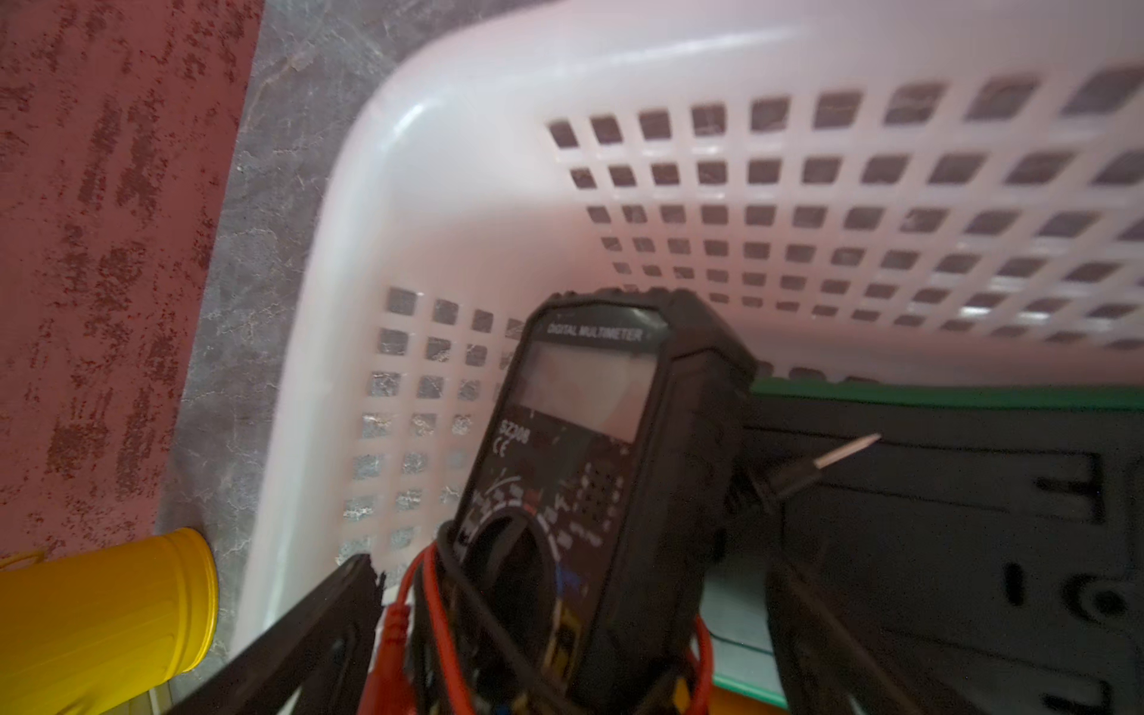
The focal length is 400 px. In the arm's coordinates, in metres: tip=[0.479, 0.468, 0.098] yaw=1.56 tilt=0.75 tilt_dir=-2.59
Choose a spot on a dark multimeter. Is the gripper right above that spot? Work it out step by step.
Dark multimeter: pixel (590, 512)
Spot straight below the gripper: (568, 578)
Gap right in the picture ≈ 0.012 m
Gap up in the picture ≈ 0.018 m
Picture right, in the arm's axes = (cos(yaw), sin(yaw)) = (cos(1.56), sin(1.56)) = (0.011, 1.000)
Picture up, in the arm's axes = (-sin(yaw), cos(yaw)) = (-1.000, 0.011)
Move = gap right × picture right + gap up × picture up = 0.012 × (0.011, 1.000) + 0.018 × (-1.000, 0.011) = (-0.018, 0.012) m
New position = tip + move = (0.479, 0.468) + (-0.018, 0.012) = (0.461, 0.480) m
Distance to move = √((-0.018)² + 0.012²) = 0.022 m
Lined up (within 0.02 m)? 0.022 ≥ 0.02, so no
